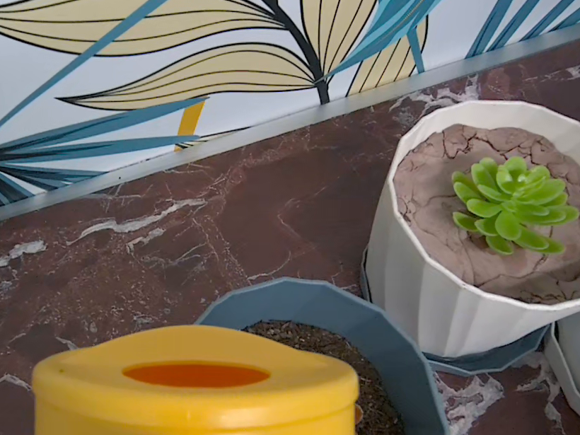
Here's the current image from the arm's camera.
**how far away is the spot at (561,122) from the camera in this shot
[millimeters]**
Roughly 346 millimeters

**In this picture, how far from the camera is the spot at (471,105)? [millimeters]**
Roughly 359 millimeters

**Is the spot at (446,216) located more distant from the camera compared to the spot at (85,247)?**
No

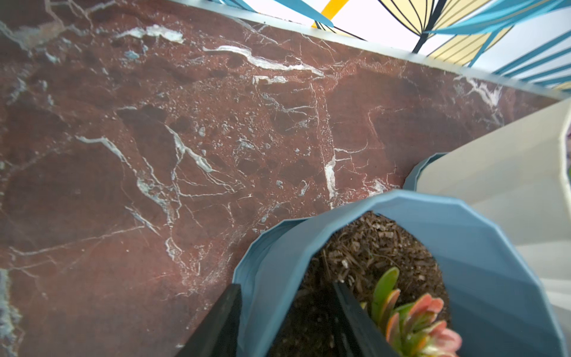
**how far away is the spot at (207,12) from the camera in this shot
[millimeters]**
Roughly 212 millimeters

**In this picture, how far from the camera is the spot at (466,315)? [millimeters]**
Roughly 109 millimeters

**Is the spot at (146,193) located more distant from the camera compared to the spot at (380,49)?**
No

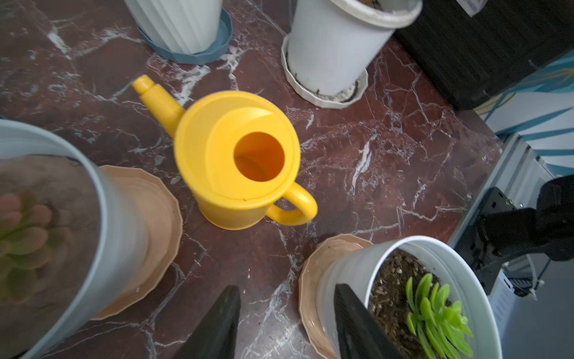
**how far away is the spot at (504,232) from the camera in this shot
[millimeters]**
Roughly 313 millimeters

**In this picture, how far from the camera is the spot at (127,76)? [millimeters]**
Roughly 271 millimeters

**Is the spot at (418,31) located more distant from the camera compared to the spot at (304,108)?**
Yes

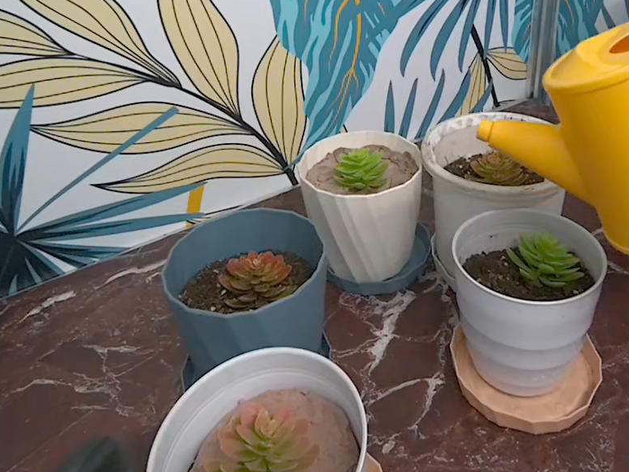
**how far away is the spot at (549,363) from the camera in this shot
[millimeters]**
Roughly 451 millimeters

**In this picture, how far from the camera is the spot at (121,311)? [millimeters]**
Roughly 648 millimeters

**Is the spot at (307,242) located more distant from the camera compared to the spot at (339,159)?**
No

